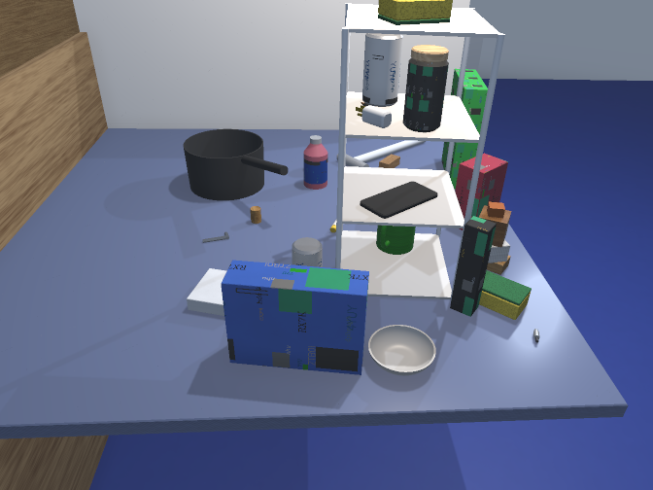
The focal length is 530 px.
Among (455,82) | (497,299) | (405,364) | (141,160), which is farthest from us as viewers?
(141,160)

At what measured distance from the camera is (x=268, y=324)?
2.638 feet

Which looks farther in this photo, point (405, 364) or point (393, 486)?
point (393, 486)

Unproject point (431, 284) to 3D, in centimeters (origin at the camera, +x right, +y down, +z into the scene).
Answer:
(20.9, 7.8, 103.6)

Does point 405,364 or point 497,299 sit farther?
point 497,299

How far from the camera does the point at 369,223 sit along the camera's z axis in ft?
3.030

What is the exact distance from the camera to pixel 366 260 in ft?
3.627

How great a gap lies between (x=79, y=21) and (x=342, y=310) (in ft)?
4.330

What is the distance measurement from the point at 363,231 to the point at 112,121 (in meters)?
1.008

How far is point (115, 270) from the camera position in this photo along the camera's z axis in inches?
42.18

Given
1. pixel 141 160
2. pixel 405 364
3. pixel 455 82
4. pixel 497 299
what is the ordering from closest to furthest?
pixel 405 364 < pixel 497 299 < pixel 455 82 < pixel 141 160

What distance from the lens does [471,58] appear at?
220.4cm

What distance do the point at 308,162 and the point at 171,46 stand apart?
627mm

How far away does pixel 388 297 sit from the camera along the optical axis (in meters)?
1.009

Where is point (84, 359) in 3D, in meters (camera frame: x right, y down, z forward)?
(-0.392, 0.185, 0.864)

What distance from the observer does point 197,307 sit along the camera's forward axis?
96.1 centimetres

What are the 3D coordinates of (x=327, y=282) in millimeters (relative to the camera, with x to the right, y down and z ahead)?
(3, 55, 777)

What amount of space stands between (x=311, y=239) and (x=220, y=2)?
3.198ft

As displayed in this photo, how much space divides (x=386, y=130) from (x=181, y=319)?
1.600 ft

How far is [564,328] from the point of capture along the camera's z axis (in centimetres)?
93.9

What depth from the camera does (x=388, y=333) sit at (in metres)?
0.894

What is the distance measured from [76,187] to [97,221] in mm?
208

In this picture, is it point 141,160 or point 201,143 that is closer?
point 201,143
